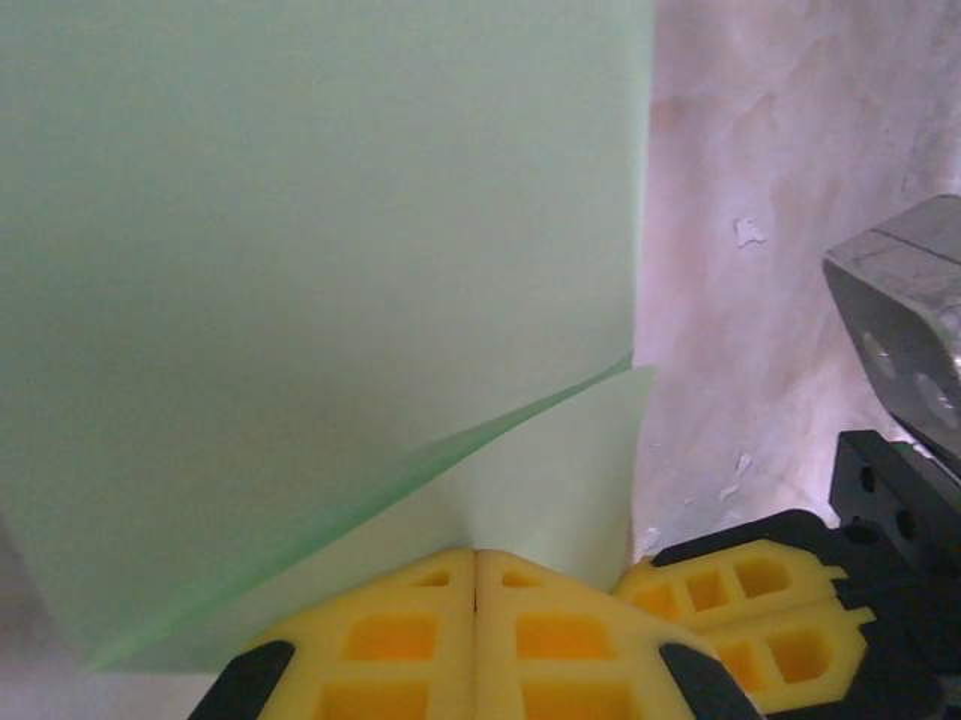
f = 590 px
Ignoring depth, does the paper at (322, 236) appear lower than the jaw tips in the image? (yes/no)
No

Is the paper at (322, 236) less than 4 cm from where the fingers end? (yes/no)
No

